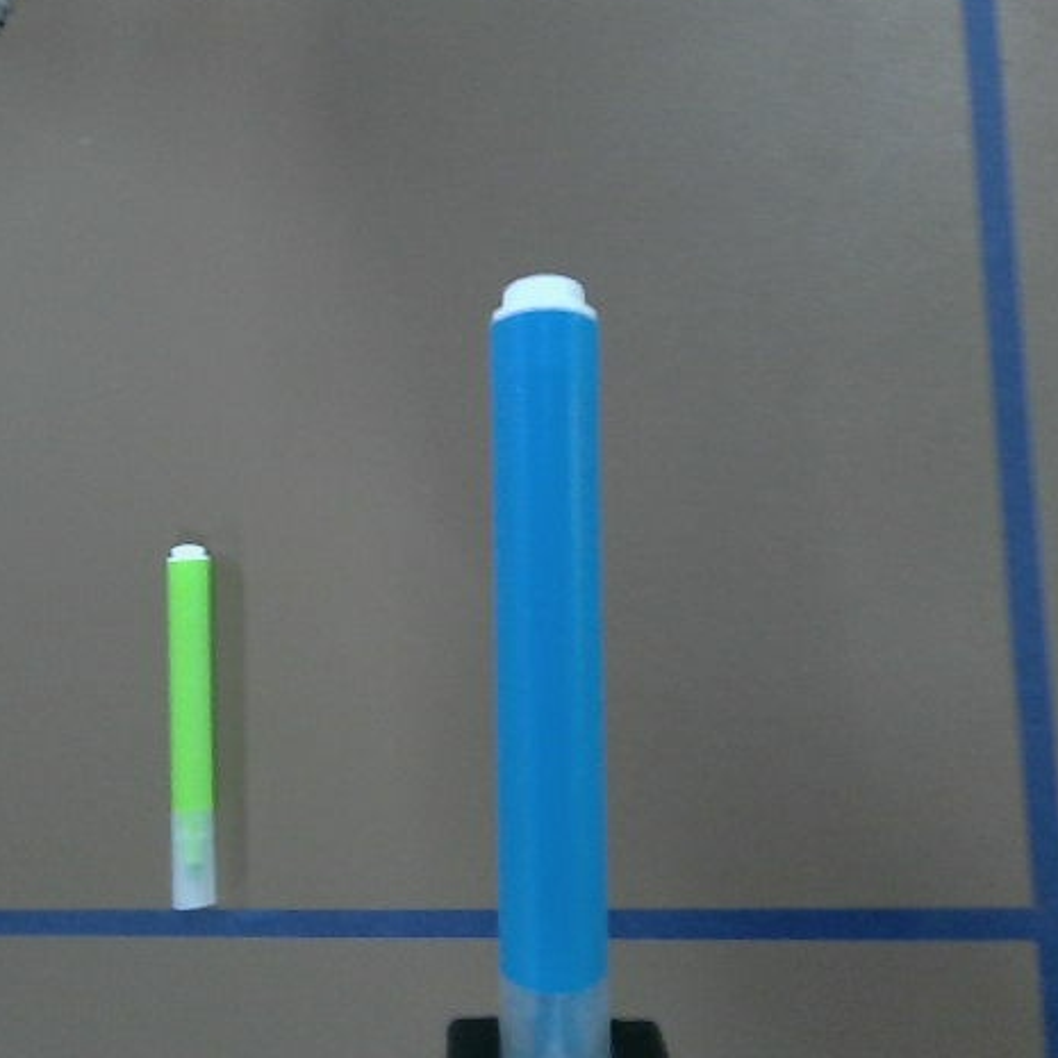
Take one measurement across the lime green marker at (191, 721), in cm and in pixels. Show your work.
Actual size ≈ 13.3 cm
Edges: (189, 544), (194, 906)
Size in the image = √((194 − 189)² + (906 − 544)²) = 362 px
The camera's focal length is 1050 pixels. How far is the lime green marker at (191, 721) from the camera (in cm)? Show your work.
Distance = focal length × actual size / size in the image = 1050 × 13.3 / 362 = 38.6 cm
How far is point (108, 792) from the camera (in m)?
0.410
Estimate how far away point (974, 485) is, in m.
0.333
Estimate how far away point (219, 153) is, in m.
0.422
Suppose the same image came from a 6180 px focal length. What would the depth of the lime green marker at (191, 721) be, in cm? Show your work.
Distance = focal length × actual size / size in the image = 6180 × 13.3 / 362 = 227.1 cm
